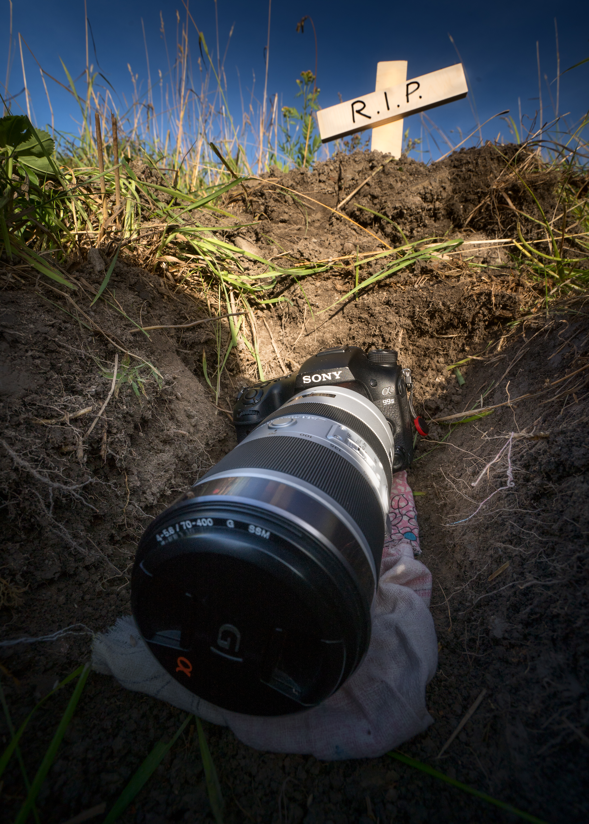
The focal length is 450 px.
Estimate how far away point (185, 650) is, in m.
0.21
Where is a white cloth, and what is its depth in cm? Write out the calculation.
Pixel: (352, 705)
Edge pixels: (97, 671), (436, 653)
Size in pixels = √((436 - 97)² + (671 - 653)²) = 339 px
Physical size ≈ 17.9 cm
Distance = focal length · physical size / size in pixels = 450 · 17.9 / 339 = 23.8 cm
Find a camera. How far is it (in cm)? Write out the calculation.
Pixel: (282, 539)
Edge pixels: (205, 700), (371, 351)
Size in pixels = √((371 - 205)² + (700 - 351)²) = 386 px
Physical size ≈ 17.4 cm
Distance = focal length · physical size / size in pixels = 450 · 17.4 / 386 = 20.3 cm
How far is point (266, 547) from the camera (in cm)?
18.7
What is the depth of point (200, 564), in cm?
19.6
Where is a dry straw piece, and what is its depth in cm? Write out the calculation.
Pixel: (462, 723)
Edge pixels: (436, 759), (486, 690)
Size in pixels = √((486 - 436)² + (759 - 690)²) = 85 px
Physical size ≈ 4.1 cm
Distance = focal length · physical size / size in pixels = 450 · 4.1 / 85 = 21.7 cm
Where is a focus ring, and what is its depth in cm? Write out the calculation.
Pixel: (316, 475)
Edge pixels: (245, 441), (382, 513)
Size in pixels = √((382 - 245)² + (513 - 441)²) = 155 px
Physical size ≈ 8.0 cm
Distance = focal length · physical size / size in pixels = 450 · 8.0 / 155 = 23.2 cm
